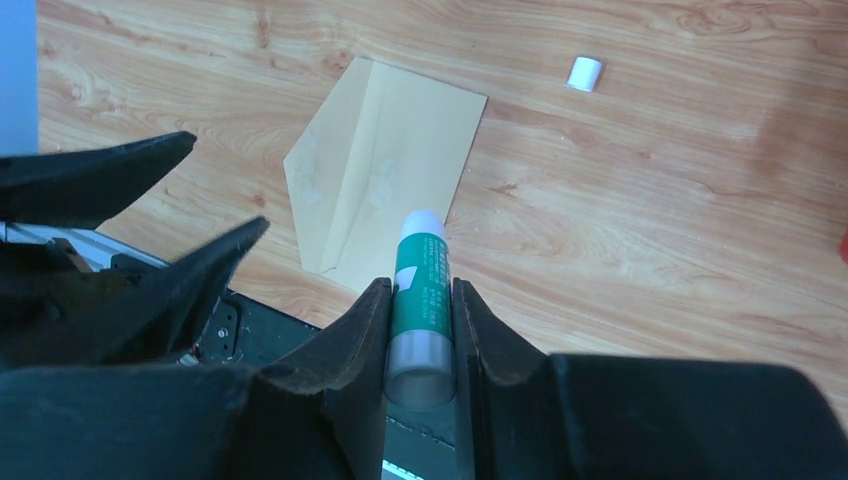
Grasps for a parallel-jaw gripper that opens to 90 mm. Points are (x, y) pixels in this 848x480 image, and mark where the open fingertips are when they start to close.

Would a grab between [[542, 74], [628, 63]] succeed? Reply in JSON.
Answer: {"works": true}

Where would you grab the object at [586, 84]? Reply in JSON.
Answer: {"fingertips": [[557, 72], [611, 80]]}

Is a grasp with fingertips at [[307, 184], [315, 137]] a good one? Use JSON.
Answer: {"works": false, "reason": "too_narrow"}

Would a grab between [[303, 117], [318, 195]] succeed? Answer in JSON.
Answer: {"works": false, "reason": "slips"}

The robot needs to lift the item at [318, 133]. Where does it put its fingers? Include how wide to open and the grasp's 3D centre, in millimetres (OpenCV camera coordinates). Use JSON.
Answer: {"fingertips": [[281, 172], [342, 140]], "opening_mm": 77, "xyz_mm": [-107, -80, 423]}

